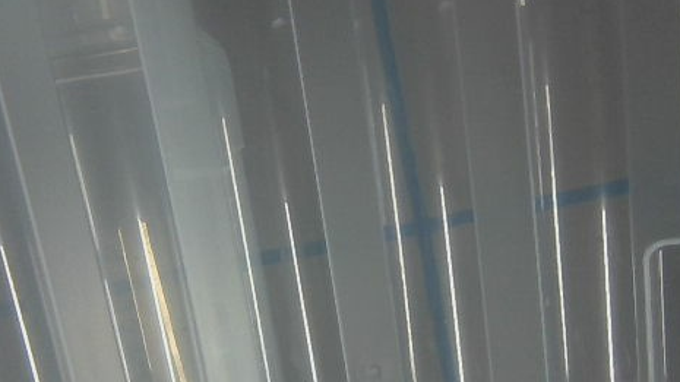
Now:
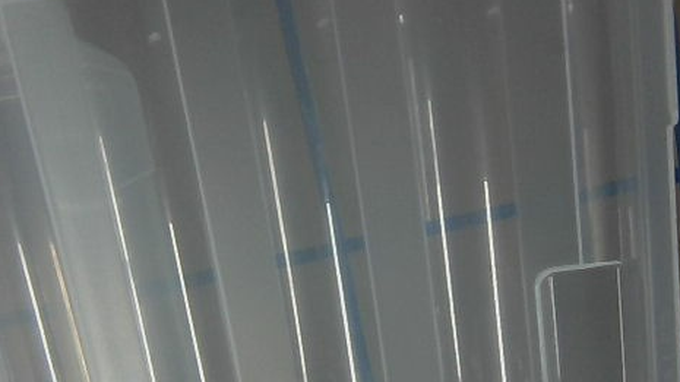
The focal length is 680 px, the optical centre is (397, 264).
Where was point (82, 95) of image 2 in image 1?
[202, 64]
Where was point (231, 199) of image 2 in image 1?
[343, 169]
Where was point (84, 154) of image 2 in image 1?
[201, 122]
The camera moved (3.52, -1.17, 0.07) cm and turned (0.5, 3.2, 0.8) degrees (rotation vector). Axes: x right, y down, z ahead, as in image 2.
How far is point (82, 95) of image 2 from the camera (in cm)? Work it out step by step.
Same point in image 1: (202, 64)
Lens distortion: small
With the camera's turn undone = (202, 64) rotated by (-0.5, -3.2, -0.8) degrees = (158, 70)
Disparity in x = 158 - 82 = 76 px
Pixels from centre = 158 - 397 = -239 px
Depth = (focal length * move right - pixels from centre * move ahead) / disparity = (680 * 3.52 - (-239) * 0.07) / 76 = (2393.6 - (-16.73)) / 76 = 2410.33 / 76 = 31.7 cm
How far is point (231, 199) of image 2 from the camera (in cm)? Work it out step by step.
Same point in image 1: (343, 169)
Lens distortion: small
With the camera's turn undone = (343, 169) rotated by (-0.5, -3.2, -0.8) degrees = (303, 176)
Disparity in x = 303 - 231 = 72 px
Pixels from centre = 303 - 397 = -94 px
Depth = (focal length * move right - pixels from centre * move ahead) / disparity = (680 * 3.52 - (-94) * 0.07) / 72 = (2393.6 - (-6.58)) / 72 = 2400.18 / 72 = 33.3 cm
